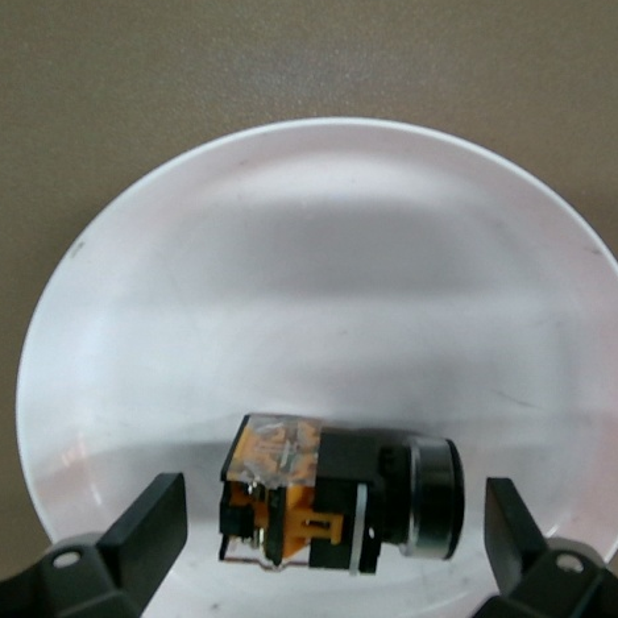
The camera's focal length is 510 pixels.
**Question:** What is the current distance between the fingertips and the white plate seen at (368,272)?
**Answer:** About 7.1 cm

